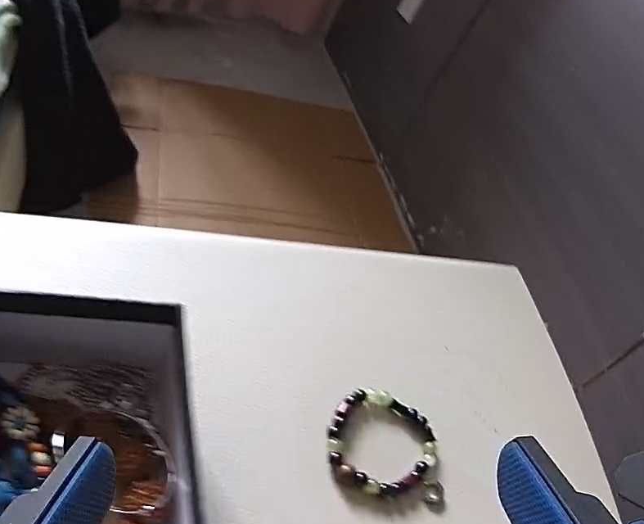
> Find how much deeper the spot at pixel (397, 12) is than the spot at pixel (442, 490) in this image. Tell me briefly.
Something like 998 millimeters.
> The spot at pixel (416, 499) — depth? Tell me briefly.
Approximately 242 millimeters.
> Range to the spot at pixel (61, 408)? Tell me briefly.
Roughly 178 millimeters.
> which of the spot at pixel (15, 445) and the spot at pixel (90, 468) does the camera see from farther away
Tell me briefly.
The spot at pixel (15, 445) is the farther one.
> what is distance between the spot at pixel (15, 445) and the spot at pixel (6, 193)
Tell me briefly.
Roughly 495 millimeters in a straight line.
